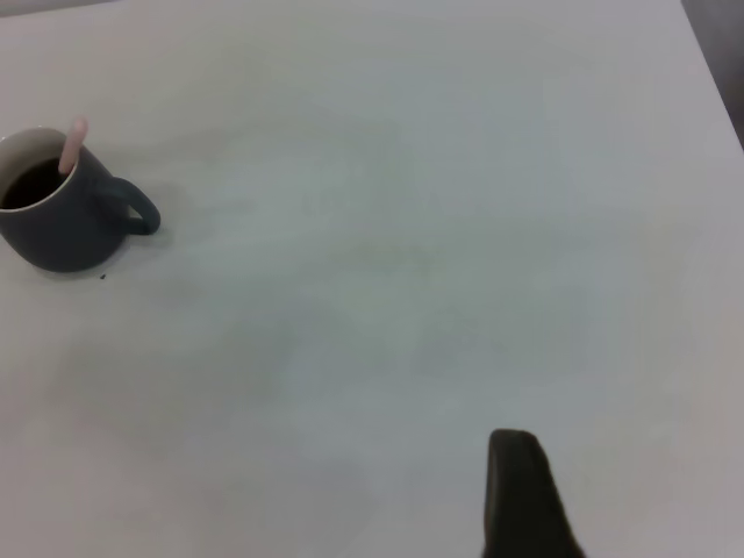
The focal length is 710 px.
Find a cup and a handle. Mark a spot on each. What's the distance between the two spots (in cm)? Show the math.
Cup: at (68, 223), depth ≈ 51.9 cm
Handle: at (117, 188), depth ≈ 53.5 cm
Gap across the image ≈ 4.1 cm
Depth gap = 53.5 − 51.9 = 1.6 cm
Straight-line distance = √(gap across the image² + depth gap²) = √(4.1² + 1.6²) = 4.4 cm
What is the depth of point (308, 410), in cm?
49.7
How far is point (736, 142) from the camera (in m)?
0.582
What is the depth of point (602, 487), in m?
0.455
